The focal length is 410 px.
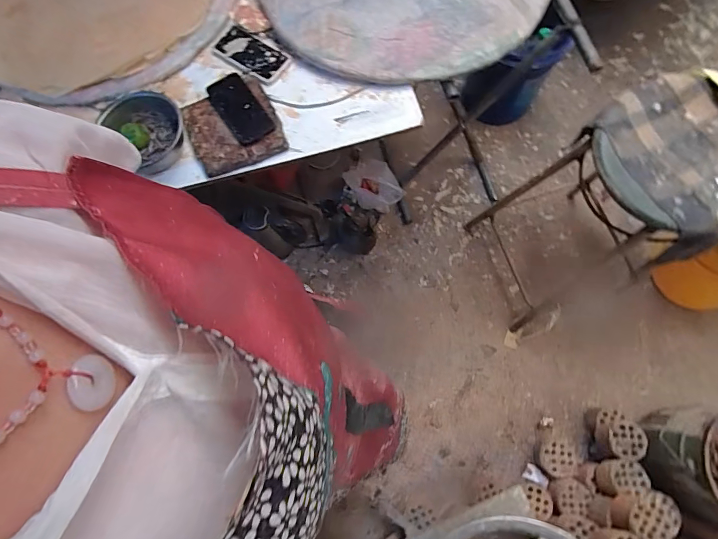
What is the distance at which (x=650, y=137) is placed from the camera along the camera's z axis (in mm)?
824

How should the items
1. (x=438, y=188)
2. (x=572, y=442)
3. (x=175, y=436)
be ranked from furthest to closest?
(x=438, y=188), (x=572, y=442), (x=175, y=436)

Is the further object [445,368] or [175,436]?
[445,368]

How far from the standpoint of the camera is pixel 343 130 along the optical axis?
82.0 centimetres

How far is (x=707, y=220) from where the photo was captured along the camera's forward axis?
30.76 inches

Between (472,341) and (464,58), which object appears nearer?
(464,58)

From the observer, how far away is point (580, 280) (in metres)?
1.400

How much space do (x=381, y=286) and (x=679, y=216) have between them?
85.8 cm

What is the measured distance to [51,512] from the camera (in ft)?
0.489

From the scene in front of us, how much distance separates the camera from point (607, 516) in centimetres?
106.7

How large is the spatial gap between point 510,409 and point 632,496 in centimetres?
35.7

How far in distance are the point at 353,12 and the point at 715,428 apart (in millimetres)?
1294

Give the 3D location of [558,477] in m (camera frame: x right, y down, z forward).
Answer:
(0.561, 0.587, 1.165)

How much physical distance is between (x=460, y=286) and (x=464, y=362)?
25.6cm

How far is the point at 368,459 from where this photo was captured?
1.803 feet

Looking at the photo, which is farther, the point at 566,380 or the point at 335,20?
the point at 566,380

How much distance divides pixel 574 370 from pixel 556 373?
5.4 cm

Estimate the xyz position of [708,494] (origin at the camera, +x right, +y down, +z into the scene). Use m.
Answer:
(0.811, 0.523, 0.960)

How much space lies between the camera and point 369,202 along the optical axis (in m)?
1.450

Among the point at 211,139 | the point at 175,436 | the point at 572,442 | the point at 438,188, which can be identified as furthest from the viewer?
the point at 438,188

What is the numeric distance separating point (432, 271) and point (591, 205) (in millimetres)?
579

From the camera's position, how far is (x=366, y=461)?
0.544 m

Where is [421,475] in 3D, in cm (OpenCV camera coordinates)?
(18.9, 62.6, 125.5)
